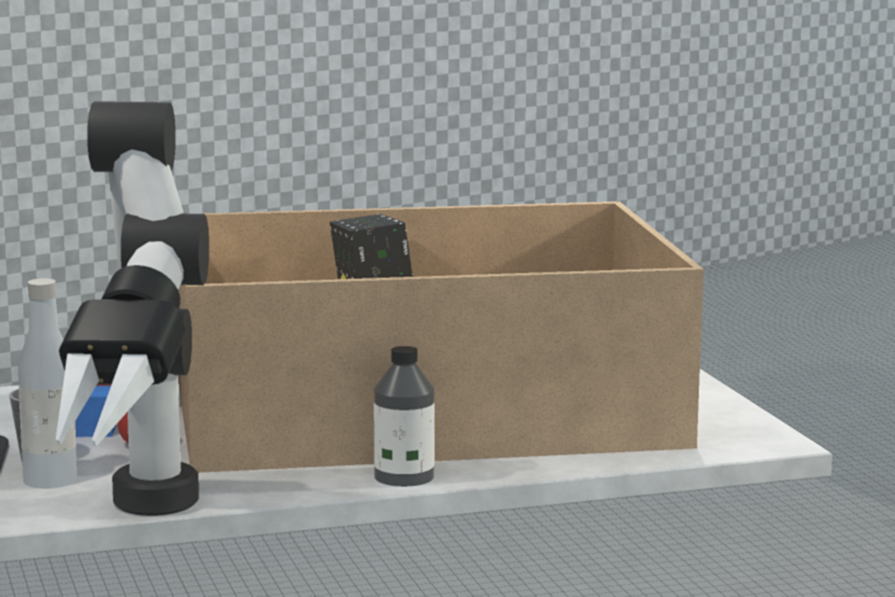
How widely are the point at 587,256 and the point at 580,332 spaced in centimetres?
40.3

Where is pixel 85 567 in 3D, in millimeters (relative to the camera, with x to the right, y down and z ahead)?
(-731, 543, 4145)

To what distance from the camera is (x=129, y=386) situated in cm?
187.9

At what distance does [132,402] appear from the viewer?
1.889 m

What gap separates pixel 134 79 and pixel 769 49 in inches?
91.36

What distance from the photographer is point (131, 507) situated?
7.269 feet

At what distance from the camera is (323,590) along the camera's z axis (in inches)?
158.78

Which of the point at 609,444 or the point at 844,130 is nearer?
the point at 609,444

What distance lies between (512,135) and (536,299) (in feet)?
12.601

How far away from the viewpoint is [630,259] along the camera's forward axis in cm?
269.4

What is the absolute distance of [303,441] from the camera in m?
2.367

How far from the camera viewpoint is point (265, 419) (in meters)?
2.353

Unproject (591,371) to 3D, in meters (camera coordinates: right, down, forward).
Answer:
(0.169, 0.086, 2.405)

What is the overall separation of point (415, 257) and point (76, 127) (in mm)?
2773

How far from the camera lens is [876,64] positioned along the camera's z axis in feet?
23.147

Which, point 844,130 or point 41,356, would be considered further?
point 844,130

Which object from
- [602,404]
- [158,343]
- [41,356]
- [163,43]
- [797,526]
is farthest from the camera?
[163,43]
